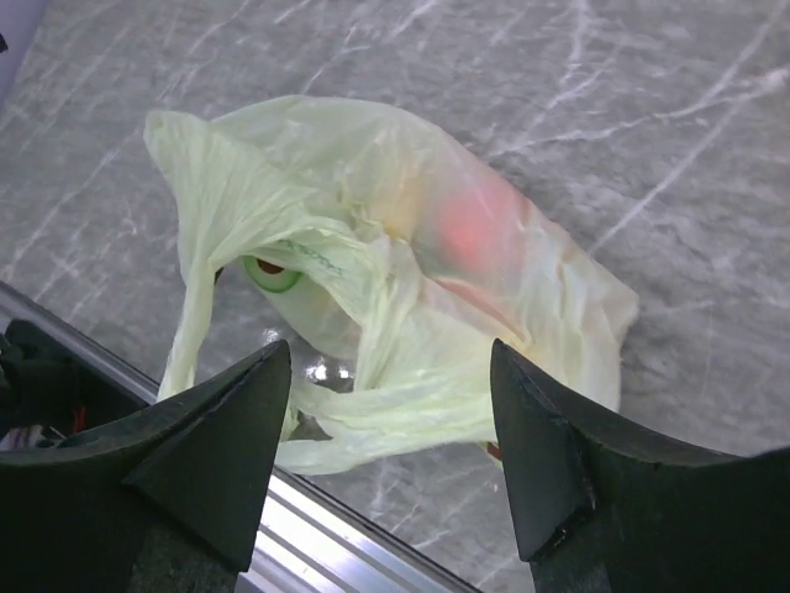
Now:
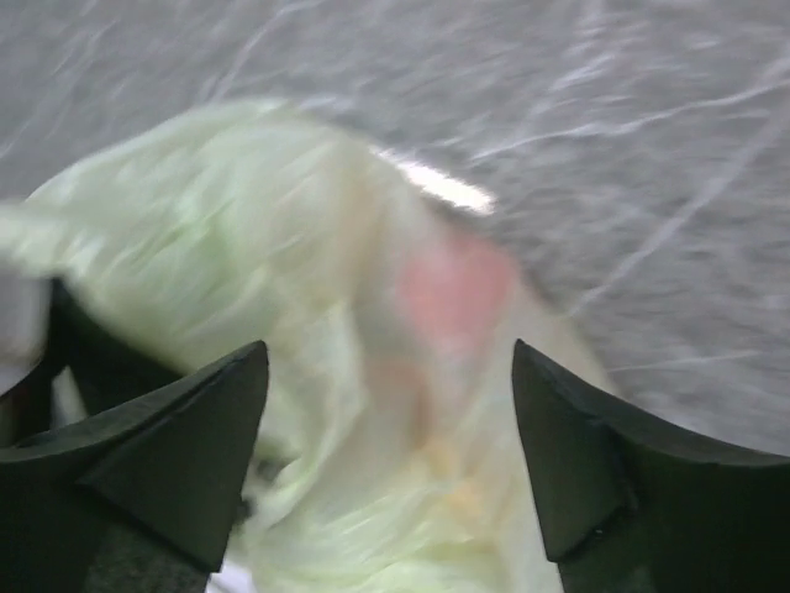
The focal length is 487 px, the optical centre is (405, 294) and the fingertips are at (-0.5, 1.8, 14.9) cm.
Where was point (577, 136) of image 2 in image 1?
[566, 140]
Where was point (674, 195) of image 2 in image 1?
[641, 183]
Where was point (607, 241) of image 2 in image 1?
[592, 217]
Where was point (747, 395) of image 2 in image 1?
[706, 338]
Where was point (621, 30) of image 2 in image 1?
[597, 64]
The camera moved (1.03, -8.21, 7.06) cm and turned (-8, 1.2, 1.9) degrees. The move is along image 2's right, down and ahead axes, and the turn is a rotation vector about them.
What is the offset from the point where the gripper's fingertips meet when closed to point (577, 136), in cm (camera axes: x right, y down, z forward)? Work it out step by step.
Same point in image 1: (566, 140)
Lens distortion: small
With the camera's turn undone = (566, 140) rotated by (8, -1.2, -1.9) degrees = (557, 57)
Parallax in y = 57 − 136 = -79 px
Pixels from centre = 57 − 294 = -237 px
Depth = (focal length × move down − pixels from centre × move ahead) ÷ parallax = (487 × (-8.21) − (-237) × 7.06) ÷ (-79) = (-3998.27 − (-1673.22)) ÷ (-79) = -2325.05 ÷ (-79) = 29.4 cm
Right of the camera = (x − centre x) × depth ÷ focal length = (577 − 405) × 29.4 ÷ 487 = 10.4 cm
Down from the camera = (y − centre y) × depth ÷ focal length = (136 − 294) × 29.4 ÷ 487 = -9.5 cm
Offset = (right, down, depth) − fingertips = (10.4, -9.5, 29.4) − (-0.5, 1.8, 14.9) = (10.9, -11.3, 14.5) cm
Is that point where the fingertips would close? no
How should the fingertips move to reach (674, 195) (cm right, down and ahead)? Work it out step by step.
Same point in image 1: (641, 183)
Lens distortion: small
With the camera's turn undone = (641, 183) rotated by (8, -1.2, -1.9) degrees = (634, 102)
Parallax in y = 102 − 195 = -93 px
Pixels from centre = 102 − 294 = -192 px
Depth = (focal length × move down − pixels from centre × move ahead) ÷ parallax = (487 × (-8.21) − (-192) × 7.06) ÷ (-93) = (-3998.27 − (-1355.52)) ÷ (-93) = -2642.75 ÷ (-93) = 28.4 cm
Right of the camera ≈ 15.9 cm
Down from the camera ≈ -5.8 cm
Offset = (right, down, depth) − fingertips = (15.9, -5.8, 28.4) − (-0.5, 1.8, 14.9) = (16.4, -7.6, 13.5) cm
Is that point where the fingertips would close? no
